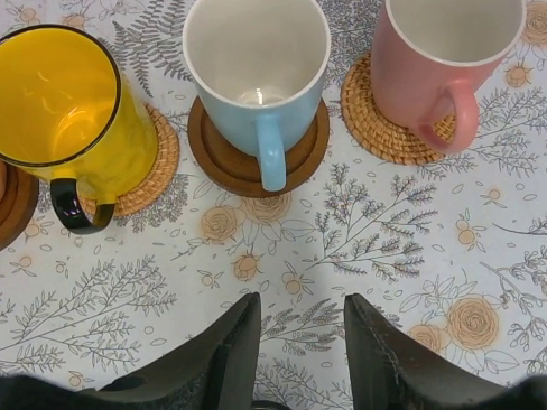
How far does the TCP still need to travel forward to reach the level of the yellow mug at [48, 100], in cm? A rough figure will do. Roughly 19 cm
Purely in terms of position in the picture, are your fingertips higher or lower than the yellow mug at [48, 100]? Lower
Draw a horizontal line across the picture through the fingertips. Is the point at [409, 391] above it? No
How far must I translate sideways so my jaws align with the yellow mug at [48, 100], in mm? 177 mm left
